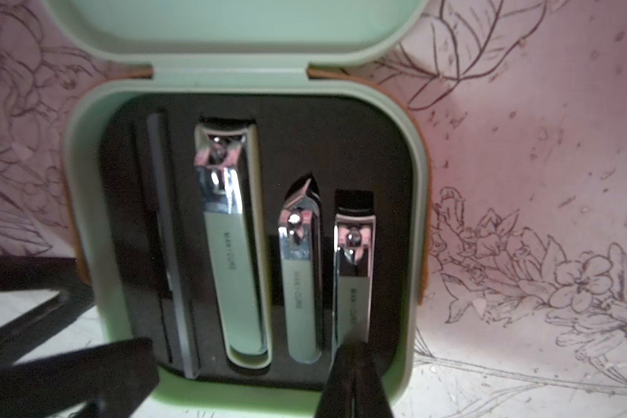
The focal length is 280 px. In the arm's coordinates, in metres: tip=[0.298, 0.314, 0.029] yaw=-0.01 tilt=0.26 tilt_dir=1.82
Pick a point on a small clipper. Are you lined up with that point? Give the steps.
Small clipper: pixel (298, 221)
Where the gripper would land: (357, 326)
Offset right in the picture ~ -0.017 m
Offset up in the picture ~ 0.045 m
Picture right, in the arm's axes = (cos(yaw), sin(yaw)) = (cos(-0.01), sin(-0.01)) = (1.000, -0.010)
Picture up, in the arm's axes = (-sin(yaw), cos(yaw)) = (0.010, 1.000)
Move = offset right * picture right + offset up * picture up = -0.017 * (1.000, -0.010) + 0.045 * (0.010, 1.000) = (-0.017, 0.045) m
New position = tip + move = (0.298, 0.314) + (-0.017, 0.045) = (0.281, 0.359) m
Distance to move = sqrt((-0.017)**2 + 0.045**2) = 0.048 m
Lined up (within 0.02 m)? 0.048 >= 0.02, so no
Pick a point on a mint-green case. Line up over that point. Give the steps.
Mint-green case: pixel (231, 24)
Where the gripper would land: (357, 326)
Offset right in the picture ~ -0.037 m
Offset up in the picture ~ 0.099 m
Picture right, in the arm's axes = (cos(yaw), sin(yaw)) = (cos(-0.01), sin(-0.01)) = (1.000, -0.010)
Picture up, in the arm's axes = (-sin(yaw), cos(yaw)) = (0.010, 1.000)
Move = offset right * picture right + offset up * picture up = -0.037 * (1.000, -0.010) + 0.099 * (0.010, 1.000) = (-0.036, 0.099) m
New position = tip + move = (0.298, 0.314) + (-0.036, 0.099) = (0.262, 0.413) m
Distance to move = sqrt((-0.036)**2 + 0.099**2) = 0.105 m
Lined up before the move (within 0.02 m)? 0.105 >= 0.02, so no
